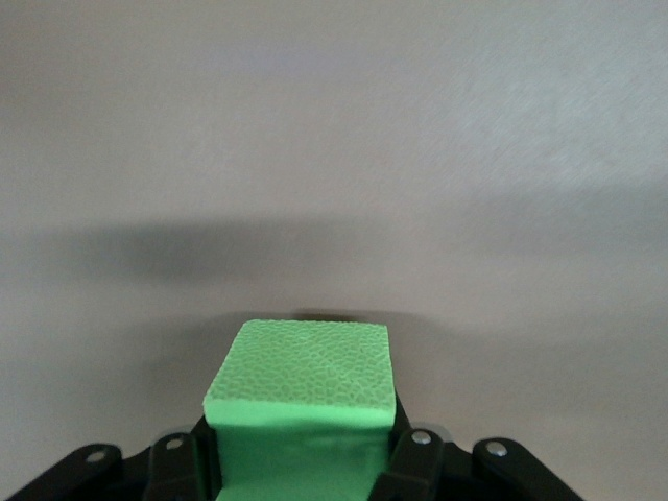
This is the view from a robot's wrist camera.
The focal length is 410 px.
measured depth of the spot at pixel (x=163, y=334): 21.1 centimetres.
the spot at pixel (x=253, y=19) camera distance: 17.8 centimetres.
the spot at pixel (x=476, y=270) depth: 18.8 centimetres.
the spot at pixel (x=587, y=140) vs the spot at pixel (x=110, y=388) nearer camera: The spot at pixel (x=587, y=140).
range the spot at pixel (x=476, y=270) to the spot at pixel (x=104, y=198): 18.5 centimetres.
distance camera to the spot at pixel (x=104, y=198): 20.1 centimetres.
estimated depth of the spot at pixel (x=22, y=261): 21.1 centimetres.
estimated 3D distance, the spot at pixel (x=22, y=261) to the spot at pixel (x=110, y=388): 8.2 centimetres.
